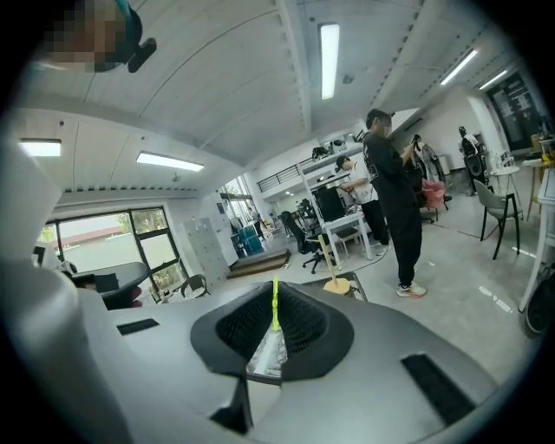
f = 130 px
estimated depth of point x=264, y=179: 562.2 centimeters
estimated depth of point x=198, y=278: 213.7 centimeters
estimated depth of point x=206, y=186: 377.0 centimeters
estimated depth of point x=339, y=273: 176.3 centimeters
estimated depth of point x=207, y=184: 373.5 centimeters
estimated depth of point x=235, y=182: 566.6 centimeters
